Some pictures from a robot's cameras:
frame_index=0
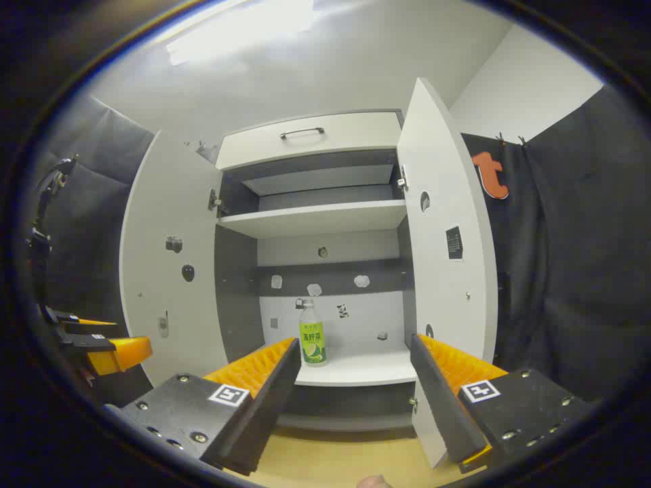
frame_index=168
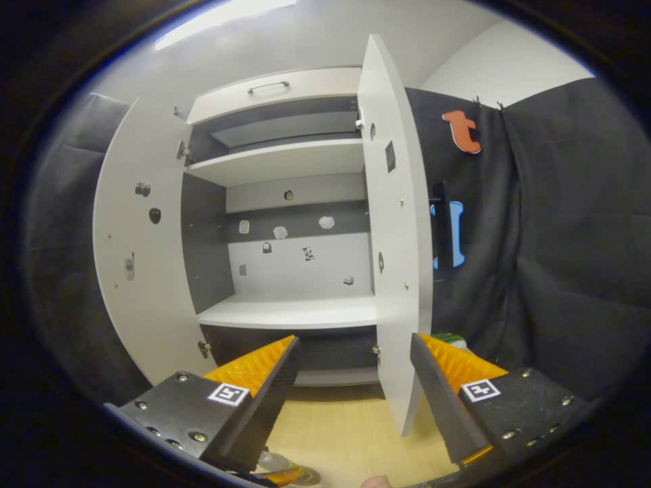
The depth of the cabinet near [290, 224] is 0.755 meters.
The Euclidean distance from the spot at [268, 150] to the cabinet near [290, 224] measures 0.335 meters.
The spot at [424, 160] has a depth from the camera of 0.763 meters.
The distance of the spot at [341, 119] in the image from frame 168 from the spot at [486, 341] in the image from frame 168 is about 1.352 meters.
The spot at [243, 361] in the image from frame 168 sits 0.106 meters from the camera.
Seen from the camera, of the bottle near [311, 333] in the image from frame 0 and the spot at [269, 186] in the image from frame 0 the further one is the spot at [269, 186] in the image from frame 0.
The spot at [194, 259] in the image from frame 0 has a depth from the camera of 0.415 meters.
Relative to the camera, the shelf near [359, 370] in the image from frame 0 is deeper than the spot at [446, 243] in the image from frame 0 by 0.242 meters.
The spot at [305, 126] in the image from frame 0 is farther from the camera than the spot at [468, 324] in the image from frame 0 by 0.336 meters.
